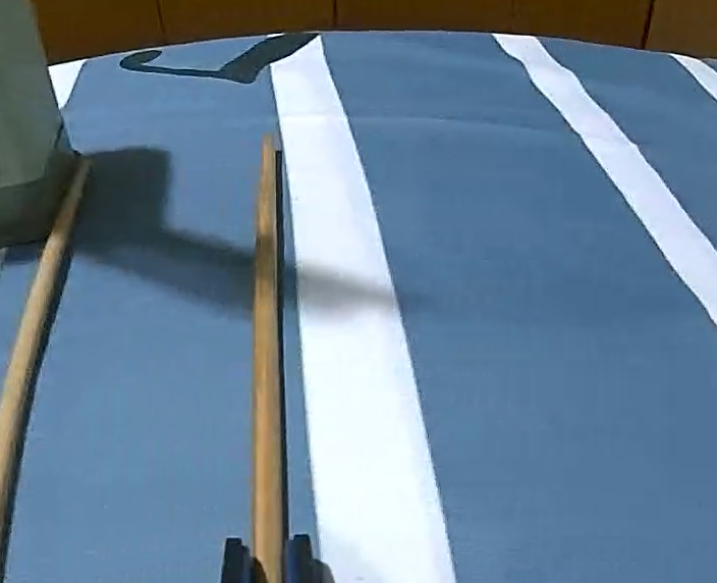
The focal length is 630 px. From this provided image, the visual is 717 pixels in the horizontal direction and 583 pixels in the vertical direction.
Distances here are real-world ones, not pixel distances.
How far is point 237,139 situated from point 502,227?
115 mm

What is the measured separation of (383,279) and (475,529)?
8.5 cm

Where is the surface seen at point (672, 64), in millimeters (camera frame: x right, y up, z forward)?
(212, 158, 363)

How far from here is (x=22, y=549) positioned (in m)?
0.123

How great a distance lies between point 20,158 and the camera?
188mm

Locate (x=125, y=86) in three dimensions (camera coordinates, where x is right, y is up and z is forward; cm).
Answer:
(-11.5, 11.1, 29.8)

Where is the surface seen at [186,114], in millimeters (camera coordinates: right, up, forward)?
(-75, 83, 272)

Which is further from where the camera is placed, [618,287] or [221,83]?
[221,83]

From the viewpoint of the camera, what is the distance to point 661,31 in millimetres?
1439

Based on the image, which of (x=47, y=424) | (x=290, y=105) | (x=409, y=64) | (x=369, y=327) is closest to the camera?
(x=47, y=424)

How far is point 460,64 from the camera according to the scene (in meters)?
0.321

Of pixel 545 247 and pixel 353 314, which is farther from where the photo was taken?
pixel 545 247

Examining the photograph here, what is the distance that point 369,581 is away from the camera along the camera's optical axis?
12.4cm

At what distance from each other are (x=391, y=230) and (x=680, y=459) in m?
0.116

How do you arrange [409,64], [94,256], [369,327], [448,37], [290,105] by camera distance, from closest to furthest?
[369,327] → [94,256] → [290,105] → [409,64] → [448,37]

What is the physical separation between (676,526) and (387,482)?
0.076 m

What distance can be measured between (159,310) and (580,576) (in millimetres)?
137

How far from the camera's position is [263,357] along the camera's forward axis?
0.539 ft

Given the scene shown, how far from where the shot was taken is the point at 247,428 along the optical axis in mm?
151

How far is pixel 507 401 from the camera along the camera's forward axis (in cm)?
16.1

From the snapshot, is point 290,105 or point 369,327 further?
point 290,105

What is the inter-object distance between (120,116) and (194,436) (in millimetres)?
187

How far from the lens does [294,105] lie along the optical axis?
0.907 feet
